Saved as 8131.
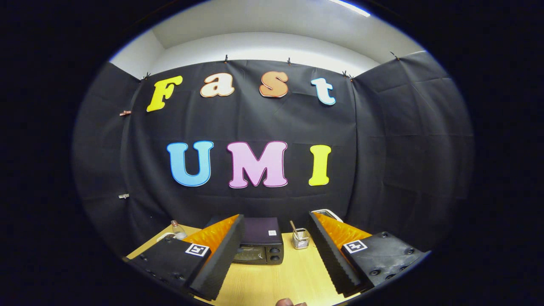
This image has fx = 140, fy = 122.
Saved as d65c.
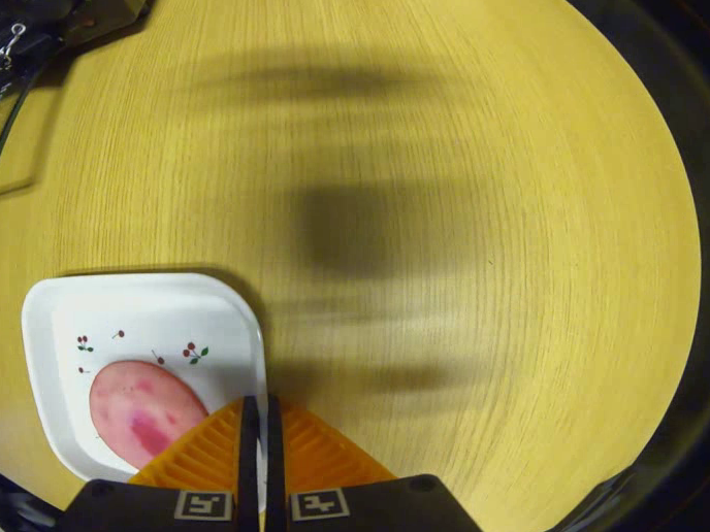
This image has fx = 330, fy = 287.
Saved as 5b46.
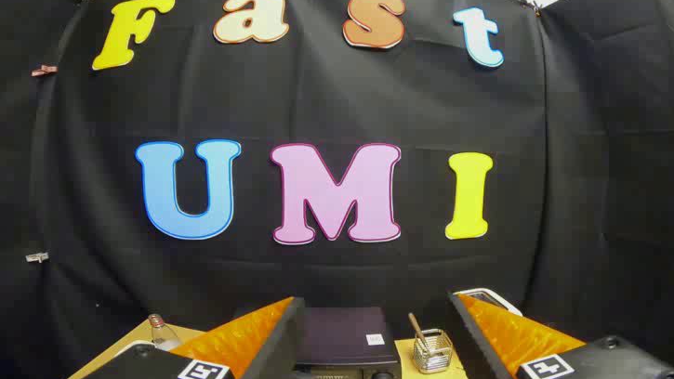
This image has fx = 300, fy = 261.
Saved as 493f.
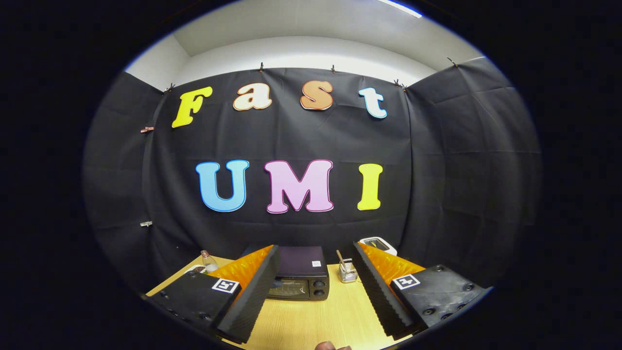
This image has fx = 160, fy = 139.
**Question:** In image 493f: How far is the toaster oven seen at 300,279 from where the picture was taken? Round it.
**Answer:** 39 cm

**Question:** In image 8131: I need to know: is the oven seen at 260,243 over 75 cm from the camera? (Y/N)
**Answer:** N

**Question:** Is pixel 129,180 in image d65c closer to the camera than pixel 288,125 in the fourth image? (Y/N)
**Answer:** Y

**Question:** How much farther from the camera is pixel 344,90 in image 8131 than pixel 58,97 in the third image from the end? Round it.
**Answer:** 87 cm

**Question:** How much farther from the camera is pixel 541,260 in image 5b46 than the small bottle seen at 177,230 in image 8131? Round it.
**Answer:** 52 cm

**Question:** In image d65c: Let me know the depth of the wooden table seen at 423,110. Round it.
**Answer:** 16 cm

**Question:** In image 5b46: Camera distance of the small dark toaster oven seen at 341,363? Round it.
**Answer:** 47 cm

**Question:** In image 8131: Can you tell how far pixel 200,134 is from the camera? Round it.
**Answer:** 77 cm

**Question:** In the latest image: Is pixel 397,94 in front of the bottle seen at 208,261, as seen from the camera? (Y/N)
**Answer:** N

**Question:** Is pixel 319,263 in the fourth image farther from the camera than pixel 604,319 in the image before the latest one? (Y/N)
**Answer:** N

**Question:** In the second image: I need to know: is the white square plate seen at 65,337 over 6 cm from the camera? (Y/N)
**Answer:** Y

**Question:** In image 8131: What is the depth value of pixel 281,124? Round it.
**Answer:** 88 cm

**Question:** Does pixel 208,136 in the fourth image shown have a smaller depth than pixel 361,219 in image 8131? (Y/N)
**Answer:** Y

